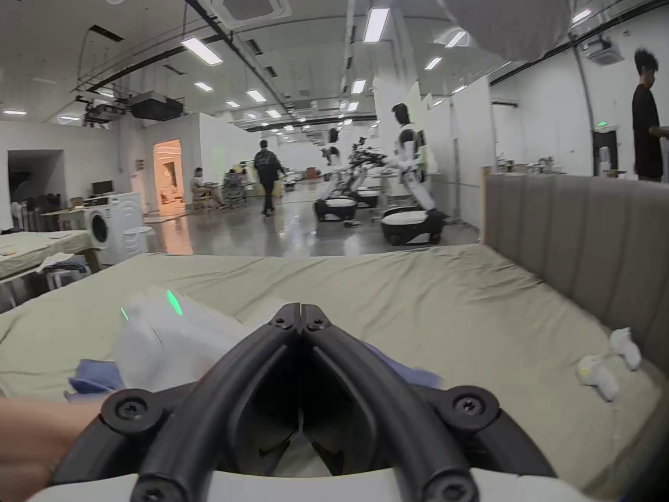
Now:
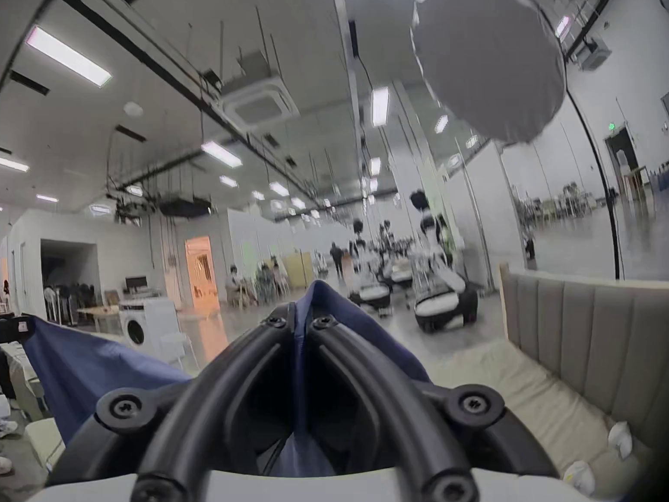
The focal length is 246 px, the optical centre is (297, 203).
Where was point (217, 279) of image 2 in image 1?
[183, 185]
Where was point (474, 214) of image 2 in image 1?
[453, 145]
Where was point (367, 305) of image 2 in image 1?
[332, 214]
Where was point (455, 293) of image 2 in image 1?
[423, 210]
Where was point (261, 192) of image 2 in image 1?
[236, 100]
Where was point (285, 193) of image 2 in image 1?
[262, 100]
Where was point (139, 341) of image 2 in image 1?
[102, 238]
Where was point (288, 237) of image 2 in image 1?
[259, 147]
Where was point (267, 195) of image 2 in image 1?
[242, 104]
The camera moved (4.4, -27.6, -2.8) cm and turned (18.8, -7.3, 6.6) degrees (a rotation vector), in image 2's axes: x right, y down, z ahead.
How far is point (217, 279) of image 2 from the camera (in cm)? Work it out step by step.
Match in image 1: (183, 185)
Lens distortion: too large to triangulate
Depth by eye ≈ 768.3 cm
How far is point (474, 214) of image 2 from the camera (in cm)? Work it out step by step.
Match in image 1: (453, 145)
Lens distortion: too large to triangulate
Depth by eye ≈ 290.5 cm
